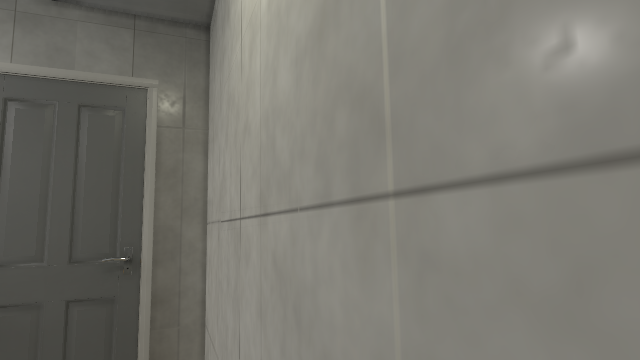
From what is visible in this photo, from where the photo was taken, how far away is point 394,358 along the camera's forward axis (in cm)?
37.0

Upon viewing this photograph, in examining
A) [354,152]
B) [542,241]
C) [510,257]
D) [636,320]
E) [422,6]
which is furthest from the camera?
[354,152]

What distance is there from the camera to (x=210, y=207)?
2162 mm

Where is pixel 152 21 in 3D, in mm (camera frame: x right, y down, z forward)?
(-1054, -997, 2370)

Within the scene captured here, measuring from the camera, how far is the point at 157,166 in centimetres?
227.7

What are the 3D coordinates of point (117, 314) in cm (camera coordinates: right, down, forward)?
(-108.4, 72.0, 201.6)

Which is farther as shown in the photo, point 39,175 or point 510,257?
point 39,175

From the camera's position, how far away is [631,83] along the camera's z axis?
18.4cm

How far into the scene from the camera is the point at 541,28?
0.757 ft

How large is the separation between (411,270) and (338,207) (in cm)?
17.3

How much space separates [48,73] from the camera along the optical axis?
202.3cm

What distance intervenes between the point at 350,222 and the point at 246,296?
2.375 feet

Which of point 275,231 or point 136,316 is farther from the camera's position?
point 136,316

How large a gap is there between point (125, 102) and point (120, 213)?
63.4 cm

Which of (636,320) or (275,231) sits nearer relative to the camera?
(636,320)

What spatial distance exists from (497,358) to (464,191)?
0.117 metres

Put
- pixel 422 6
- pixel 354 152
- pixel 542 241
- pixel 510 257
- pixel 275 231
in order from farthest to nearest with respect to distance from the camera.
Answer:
pixel 275 231, pixel 354 152, pixel 422 6, pixel 510 257, pixel 542 241

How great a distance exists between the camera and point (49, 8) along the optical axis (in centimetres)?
216.9

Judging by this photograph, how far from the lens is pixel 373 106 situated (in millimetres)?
423

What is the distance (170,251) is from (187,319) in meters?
0.415

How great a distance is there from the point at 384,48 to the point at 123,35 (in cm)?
239.6

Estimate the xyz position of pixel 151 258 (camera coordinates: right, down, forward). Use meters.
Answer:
(-0.937, 0.437, 2.095)

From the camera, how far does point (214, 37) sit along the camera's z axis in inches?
86.90
